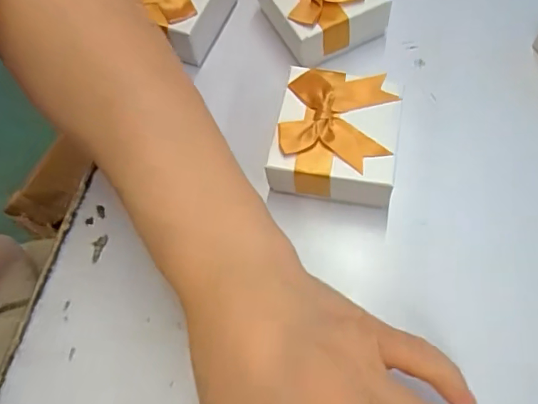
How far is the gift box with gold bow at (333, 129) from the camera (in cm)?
29.6
